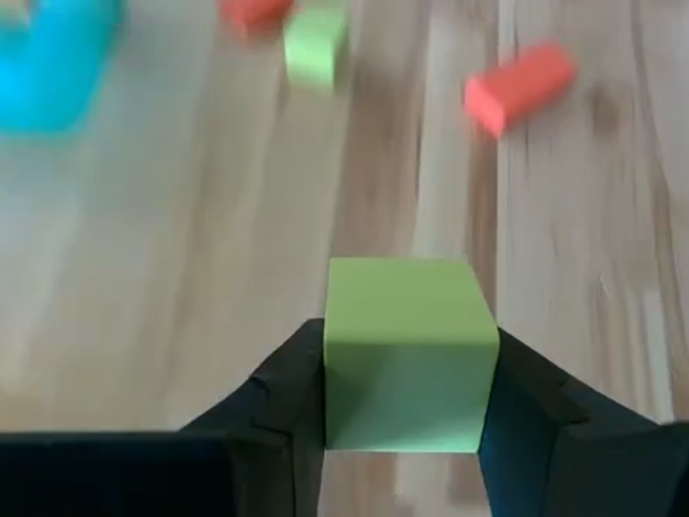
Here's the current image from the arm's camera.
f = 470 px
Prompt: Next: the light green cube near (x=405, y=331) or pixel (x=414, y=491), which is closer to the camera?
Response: The light green cube near (x=405, y=331).

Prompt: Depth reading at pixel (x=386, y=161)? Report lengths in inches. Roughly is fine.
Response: 10 in.

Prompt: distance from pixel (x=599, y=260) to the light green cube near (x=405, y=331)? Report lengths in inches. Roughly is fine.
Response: 8 in.

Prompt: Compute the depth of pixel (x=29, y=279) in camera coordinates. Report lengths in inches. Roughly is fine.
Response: 9 in.

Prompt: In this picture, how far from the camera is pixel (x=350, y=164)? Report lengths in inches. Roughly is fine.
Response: 10 in.

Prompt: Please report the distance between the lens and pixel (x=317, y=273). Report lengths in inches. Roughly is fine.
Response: 9 in.

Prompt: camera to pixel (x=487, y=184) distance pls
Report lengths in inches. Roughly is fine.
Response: 10 in.

